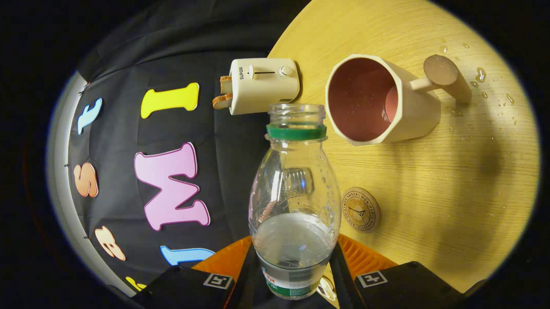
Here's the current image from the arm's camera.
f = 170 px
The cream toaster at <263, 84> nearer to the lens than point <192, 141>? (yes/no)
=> Yes
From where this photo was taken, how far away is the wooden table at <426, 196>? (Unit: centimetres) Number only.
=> 13.4
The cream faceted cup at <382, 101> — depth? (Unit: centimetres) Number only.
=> 16.7
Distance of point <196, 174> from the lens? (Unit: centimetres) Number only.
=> 59.5
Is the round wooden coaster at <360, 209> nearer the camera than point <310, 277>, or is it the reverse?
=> point <310, 277>
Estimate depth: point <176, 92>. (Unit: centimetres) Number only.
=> 65.6
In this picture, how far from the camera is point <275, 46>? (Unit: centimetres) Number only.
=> 52.0
